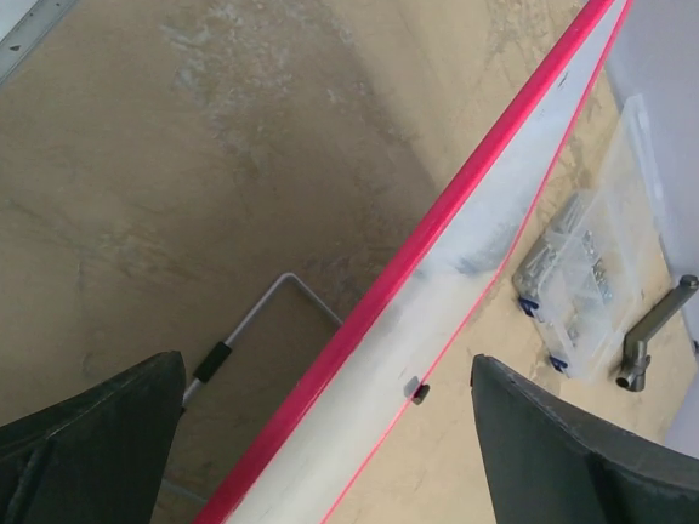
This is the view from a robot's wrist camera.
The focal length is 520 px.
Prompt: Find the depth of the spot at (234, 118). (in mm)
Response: It's about 296 mm away.

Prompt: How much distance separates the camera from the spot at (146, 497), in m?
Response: The depth is 0.12 m.

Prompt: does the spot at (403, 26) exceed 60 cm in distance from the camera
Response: no

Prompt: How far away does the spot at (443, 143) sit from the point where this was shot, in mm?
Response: 405 mm or so.

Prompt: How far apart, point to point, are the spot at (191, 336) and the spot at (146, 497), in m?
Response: Straight line: 0.19 m.

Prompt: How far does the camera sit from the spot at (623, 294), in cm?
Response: Looks like 64 cm.

